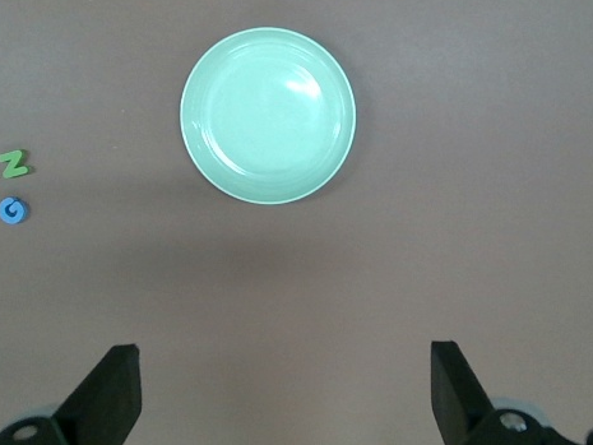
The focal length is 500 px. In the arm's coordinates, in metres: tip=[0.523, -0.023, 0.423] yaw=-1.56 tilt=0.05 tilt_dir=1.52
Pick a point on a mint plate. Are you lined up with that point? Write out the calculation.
Mint plate: at (267, 114)
Going straight down, the gripper lands at: (323, 184)
Offset right in the image ~ -0.065 m
Offset up in the image ~ 0.081 m
Image right, in the arm's axes = (cos(yaw), sin(yaw)) = (cos(-1.56), sin(-1.56)) = (0.011, -1.000)
Image up, in the arm's axes = (-sin(yaw), cos(yaw)) = (1.000, 0.011)
Move = offset right * image right + offset up * image up = -0.065 * (0.011, -1.000) + 0.081 * (1.000, 0.011) = (0.080, 0.066) m
New position = tip + move = (0.523, -0.023) + (0.080, 0.066) = (0.603, 0.043) m
Length of the move = sqrt(0.080**2 + 0.066**2) = 0.104 m
Lined up (within 0.02 m)? 0.104 >= 0.02, so no
